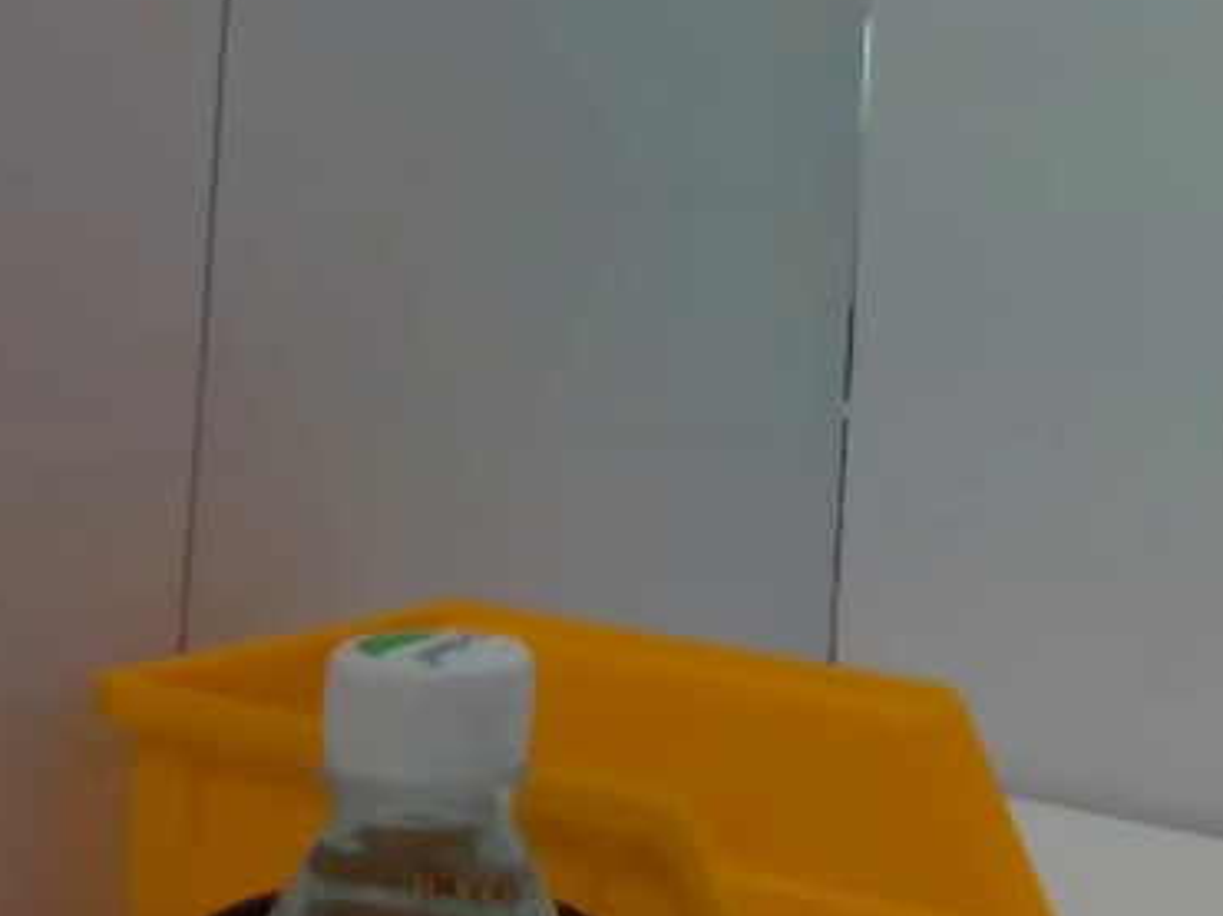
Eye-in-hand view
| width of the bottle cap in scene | 0.030 m |
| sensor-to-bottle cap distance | 0.301 m |
